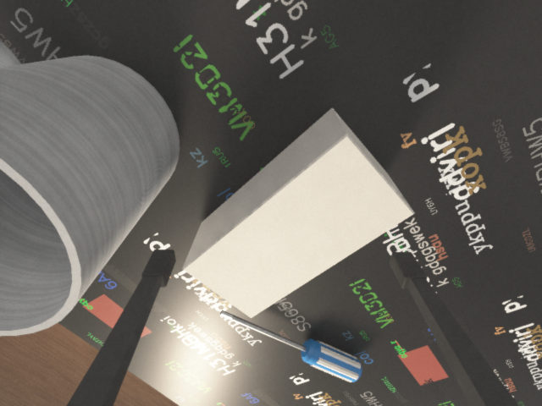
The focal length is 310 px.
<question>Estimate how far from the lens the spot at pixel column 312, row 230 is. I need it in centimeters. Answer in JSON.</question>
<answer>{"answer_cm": 16.2}</answer>
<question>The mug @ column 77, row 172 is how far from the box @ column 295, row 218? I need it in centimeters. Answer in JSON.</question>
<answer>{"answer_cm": 9.7}</answer>
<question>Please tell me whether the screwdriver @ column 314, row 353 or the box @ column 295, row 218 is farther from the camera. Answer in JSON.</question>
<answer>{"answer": "screwdriver"}</answer>
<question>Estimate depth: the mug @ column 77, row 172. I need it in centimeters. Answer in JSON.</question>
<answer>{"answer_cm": 10.2}</answer>
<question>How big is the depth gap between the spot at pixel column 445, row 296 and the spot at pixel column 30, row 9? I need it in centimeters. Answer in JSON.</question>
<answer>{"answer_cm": 9.0}</answer>
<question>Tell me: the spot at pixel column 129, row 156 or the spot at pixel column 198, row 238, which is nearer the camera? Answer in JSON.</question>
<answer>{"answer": "spot at pixel column 129, row 156"}</answer>
